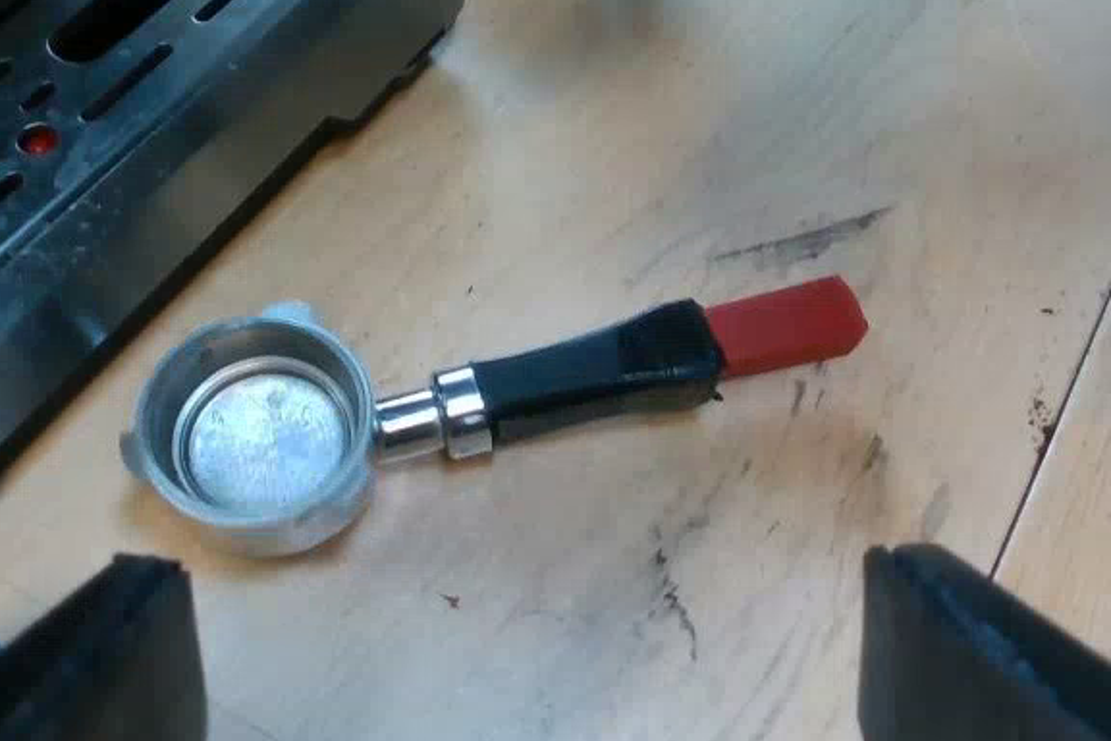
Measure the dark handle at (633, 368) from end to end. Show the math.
Physical span ~ 7.0 cm
Edges: (487, 414), (718, 343)
Span in pixels = sqrt((718 - 487)**2 + (414 - 343)**2) = 242 px
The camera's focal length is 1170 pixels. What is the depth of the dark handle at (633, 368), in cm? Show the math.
Depth = focal length * physical span / span in pixels = 1170 * 7.0 / 242 = 33.8 cm
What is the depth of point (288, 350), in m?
0.315
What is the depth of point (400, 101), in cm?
41.5
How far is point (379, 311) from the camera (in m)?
0.366
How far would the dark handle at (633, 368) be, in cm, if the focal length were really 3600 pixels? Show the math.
Depth = focal length * physical span / span in pixels = 3600 * 7.0 / 242 = 104.1 cm
